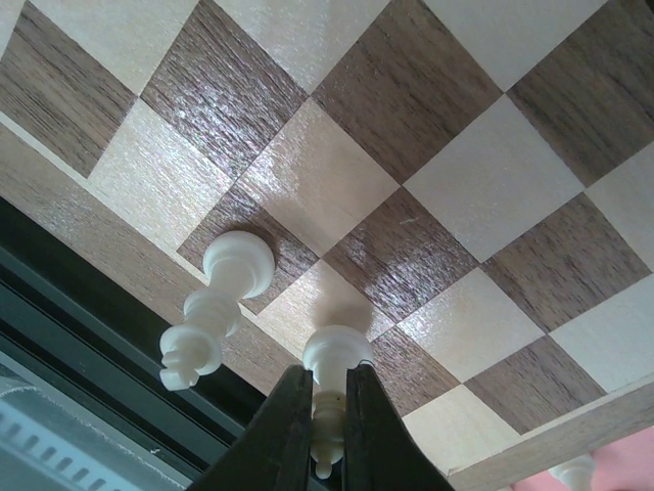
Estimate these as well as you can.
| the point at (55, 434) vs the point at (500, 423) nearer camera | The point at (500, 423). |
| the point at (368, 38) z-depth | 85 mm. |
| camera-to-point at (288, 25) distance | 86 mm. |
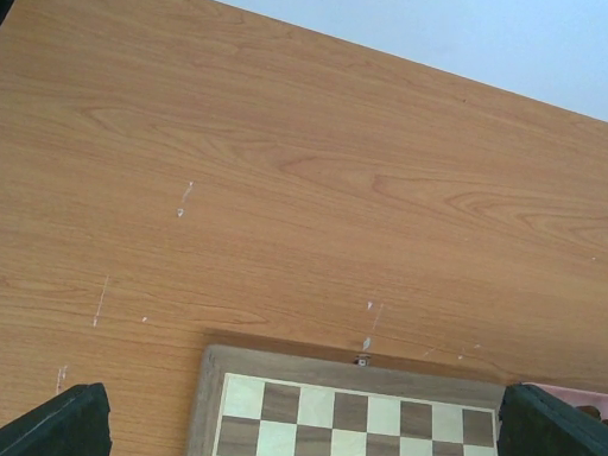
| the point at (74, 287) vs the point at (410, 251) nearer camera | The point at (74, 287). |
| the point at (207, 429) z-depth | 355 mm. |
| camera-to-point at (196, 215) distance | 451 mm. |
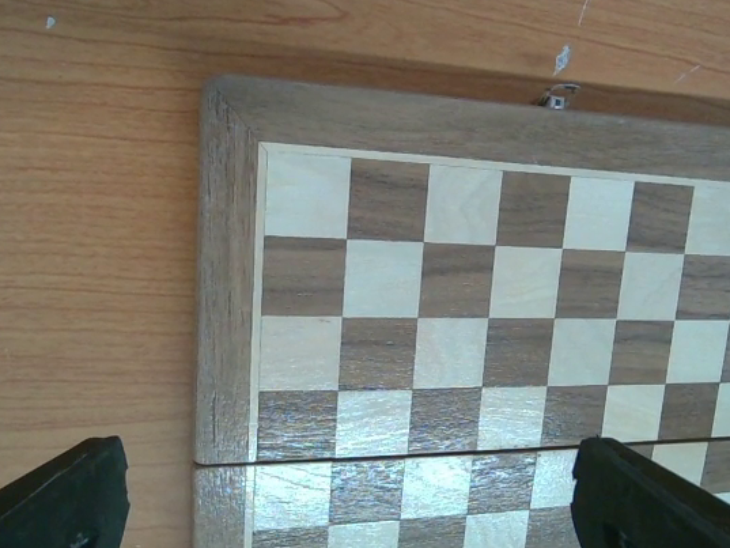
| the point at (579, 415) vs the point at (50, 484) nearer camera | The point at (50, 484). |
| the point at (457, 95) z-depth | 227 mm. |
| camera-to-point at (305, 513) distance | 212 mm. |
